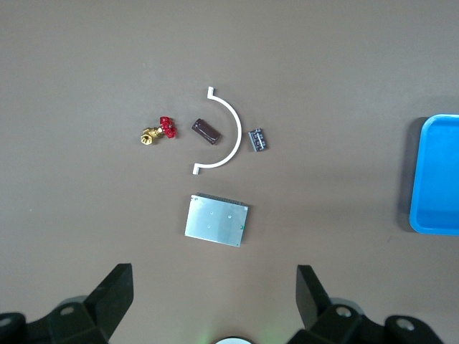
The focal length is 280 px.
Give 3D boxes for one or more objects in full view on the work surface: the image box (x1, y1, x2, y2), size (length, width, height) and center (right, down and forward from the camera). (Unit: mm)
1. brass valve: [141, 117, 176, 145], [78, 46, 46], [-162, -92, 628] mm

